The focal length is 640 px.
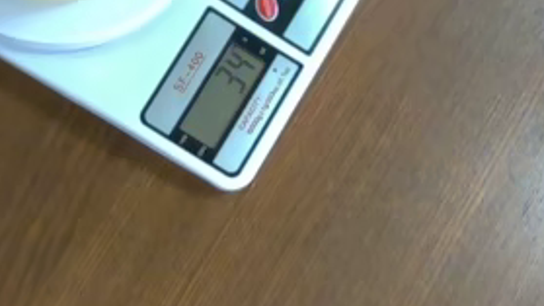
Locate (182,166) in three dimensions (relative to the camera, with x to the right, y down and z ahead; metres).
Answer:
(-0.044, 0.007, 0.306)

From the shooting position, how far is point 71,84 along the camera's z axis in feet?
0.990

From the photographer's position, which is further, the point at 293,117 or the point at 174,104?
the point at 293,117

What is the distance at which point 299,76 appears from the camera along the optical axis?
32.4cm

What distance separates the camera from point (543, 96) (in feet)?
1.157

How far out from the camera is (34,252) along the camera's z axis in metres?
0.304

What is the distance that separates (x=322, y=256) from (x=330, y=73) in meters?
0.097

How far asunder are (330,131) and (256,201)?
54 mm

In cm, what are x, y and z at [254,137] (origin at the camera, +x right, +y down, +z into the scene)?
(-1.0, -0.7, 31.3)

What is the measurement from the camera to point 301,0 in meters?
0.331

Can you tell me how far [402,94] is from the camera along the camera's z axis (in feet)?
1.130

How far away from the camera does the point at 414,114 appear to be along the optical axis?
1.124ft

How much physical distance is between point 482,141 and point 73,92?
0.210 m

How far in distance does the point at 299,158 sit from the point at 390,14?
0.310 feet

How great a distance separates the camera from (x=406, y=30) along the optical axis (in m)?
0.353

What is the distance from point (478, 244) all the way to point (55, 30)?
234mm

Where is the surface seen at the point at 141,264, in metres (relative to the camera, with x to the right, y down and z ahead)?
(-0.066, 0.055, 0.309)

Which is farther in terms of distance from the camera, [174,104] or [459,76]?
[459,76]

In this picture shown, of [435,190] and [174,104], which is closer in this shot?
[174,104]

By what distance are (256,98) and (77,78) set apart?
0.289 feet

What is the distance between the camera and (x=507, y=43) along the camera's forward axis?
0.357 meters
